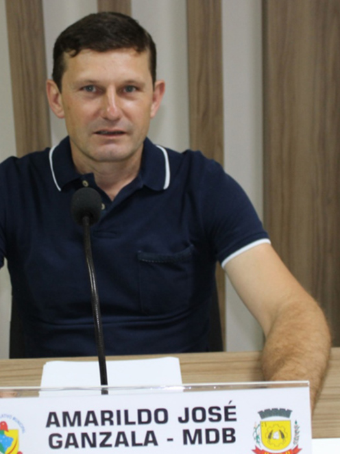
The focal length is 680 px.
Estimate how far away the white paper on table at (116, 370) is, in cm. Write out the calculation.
Endpoints: (41, 375), (181, 371)
Real size: about 22.7 cm
Size in the image = sqrt((181 - 41)^2 + (375 - 371)^2) = 140 px
Depth = focal length * real size / size in the image = 680 * 22.7 / 140 = 110.3 cm
